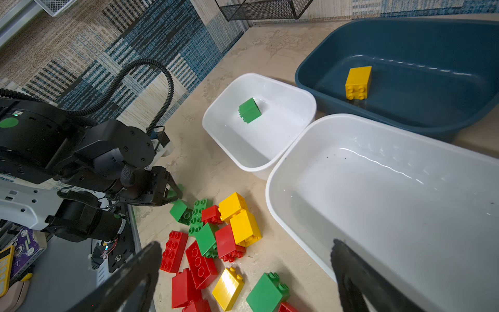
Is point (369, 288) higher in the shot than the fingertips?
No.
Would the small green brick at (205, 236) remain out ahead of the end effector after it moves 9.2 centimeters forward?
yes
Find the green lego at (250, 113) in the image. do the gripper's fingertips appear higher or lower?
In the image, the gripper's fingertips appear lower than the green lego at (250, 113).
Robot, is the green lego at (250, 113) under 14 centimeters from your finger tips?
no
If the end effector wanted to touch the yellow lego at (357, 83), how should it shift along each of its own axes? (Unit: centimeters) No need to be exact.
The gripper should go 19 centimeters right, 5 centimeters up and 24 centimeters forward.
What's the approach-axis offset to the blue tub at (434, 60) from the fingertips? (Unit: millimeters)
The blue tub at (434, 60) is 227 millimeters ahead.
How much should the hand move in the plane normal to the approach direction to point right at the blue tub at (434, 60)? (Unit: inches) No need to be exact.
Aligning the claw with the blue tub at (434, 60) in the gripper's own frame takes 11 inches right and 3 inches up.
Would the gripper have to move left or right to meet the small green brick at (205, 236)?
I'd say left.
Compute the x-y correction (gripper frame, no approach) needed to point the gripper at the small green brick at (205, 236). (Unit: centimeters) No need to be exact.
You'd move 7 centimeters left and 16 centimeters down.
